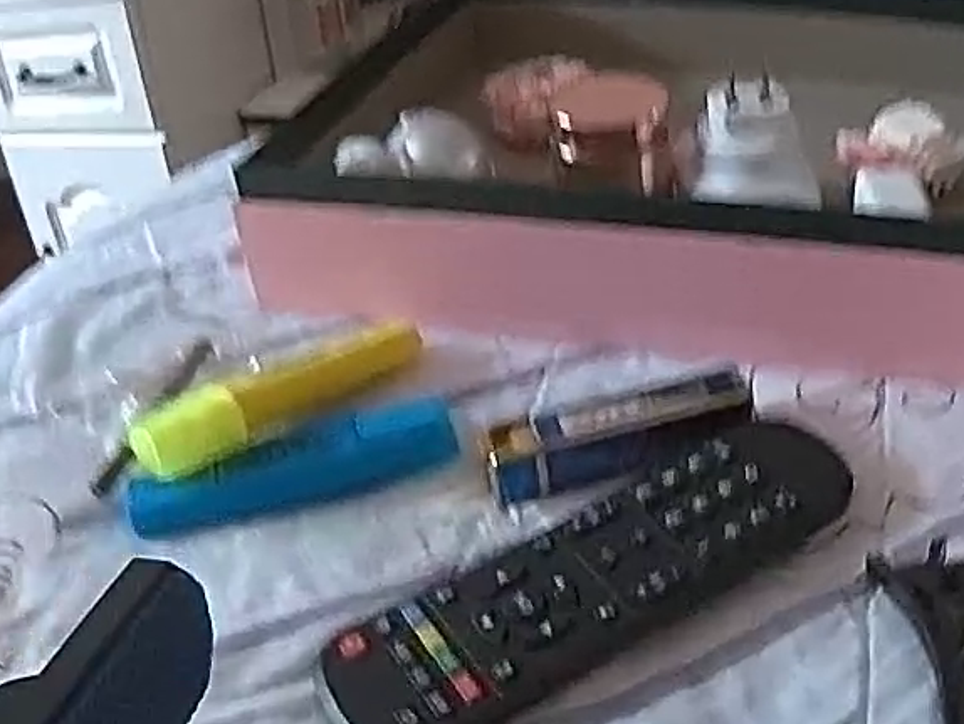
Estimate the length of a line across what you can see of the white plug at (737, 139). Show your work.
Actual size ≈ 3.8 cm
Edges: (694, 137), (801, 144)
Apparent size = √((801 - 694)² + (144 - 137)²) = 107 px
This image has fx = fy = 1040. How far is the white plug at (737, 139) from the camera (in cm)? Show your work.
Distance = focal length × actual size / apparent size = 1040 × 3.8 / 107 = 36.9 cm
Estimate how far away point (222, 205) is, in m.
0.430
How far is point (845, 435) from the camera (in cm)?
30.0
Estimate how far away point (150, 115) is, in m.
1.073
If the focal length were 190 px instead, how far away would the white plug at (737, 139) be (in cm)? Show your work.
Distance = focal length × actual size / apparent size = 190 × 3.8 / 107 = 6.7 cm
